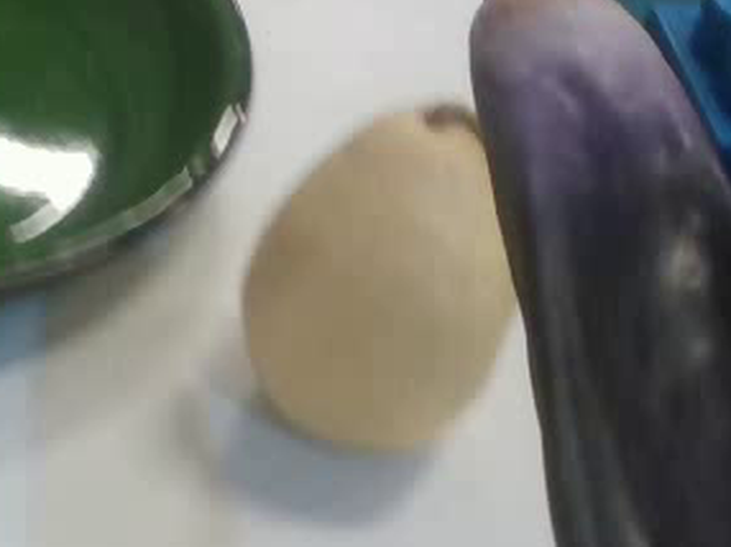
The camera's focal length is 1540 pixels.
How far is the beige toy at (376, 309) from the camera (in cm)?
38.6
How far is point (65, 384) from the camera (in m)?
0.393
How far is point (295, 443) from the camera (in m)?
0.399
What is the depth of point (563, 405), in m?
0.165
